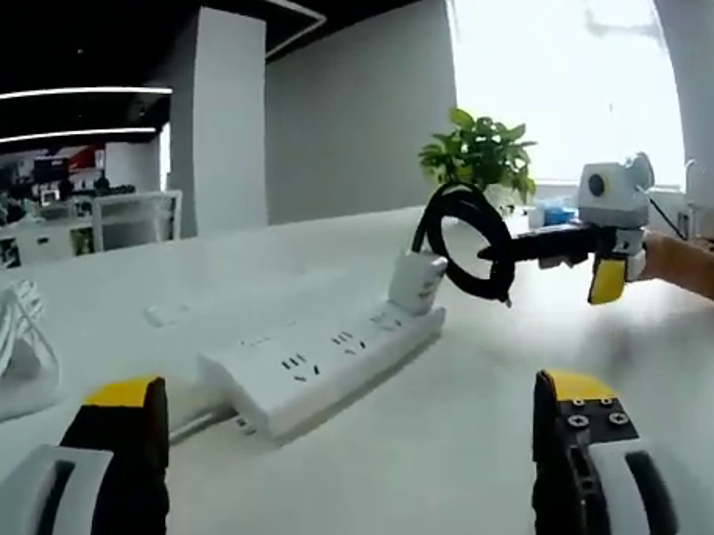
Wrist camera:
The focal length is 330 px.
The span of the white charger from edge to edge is 3.9 cm.
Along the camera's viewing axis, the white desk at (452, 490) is 11.7 cm out.
